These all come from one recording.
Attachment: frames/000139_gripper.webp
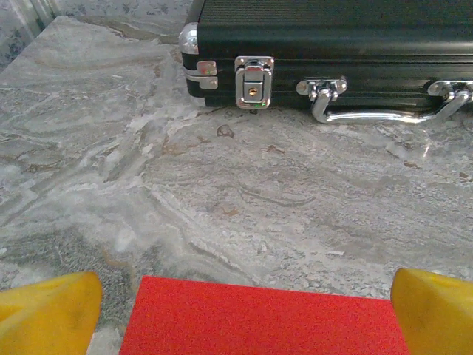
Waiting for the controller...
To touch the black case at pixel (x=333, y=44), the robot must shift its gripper 5.8 centimetres to the right, 6.9 centimetres up and 14.1 centimetres forward.
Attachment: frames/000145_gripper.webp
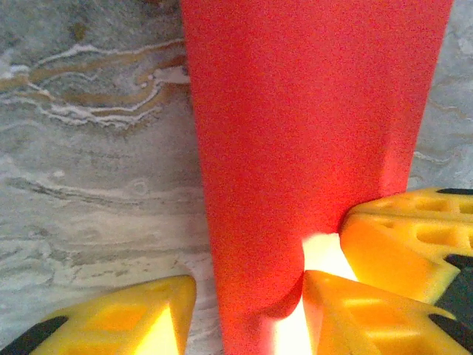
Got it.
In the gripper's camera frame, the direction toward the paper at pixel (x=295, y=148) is up.
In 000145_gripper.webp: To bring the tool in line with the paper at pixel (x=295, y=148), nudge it right.
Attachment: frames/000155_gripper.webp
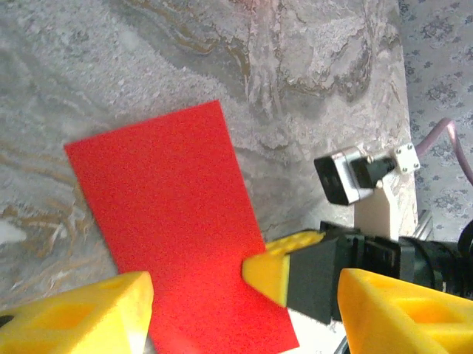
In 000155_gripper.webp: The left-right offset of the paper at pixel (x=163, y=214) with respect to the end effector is 5.1 centimetres to the left.
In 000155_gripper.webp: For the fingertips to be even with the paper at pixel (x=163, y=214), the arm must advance 8.7 centimetres.
